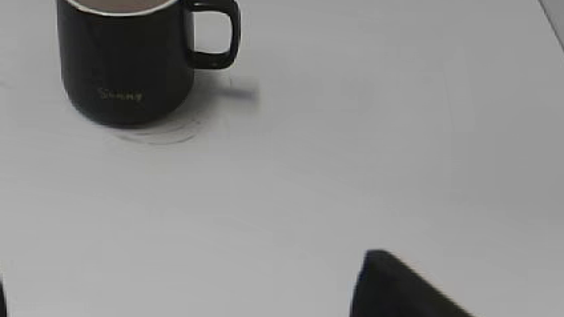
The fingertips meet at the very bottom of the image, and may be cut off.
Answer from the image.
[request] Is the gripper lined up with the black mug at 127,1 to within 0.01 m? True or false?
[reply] False.
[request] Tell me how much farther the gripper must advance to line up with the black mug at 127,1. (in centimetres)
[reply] 35.8
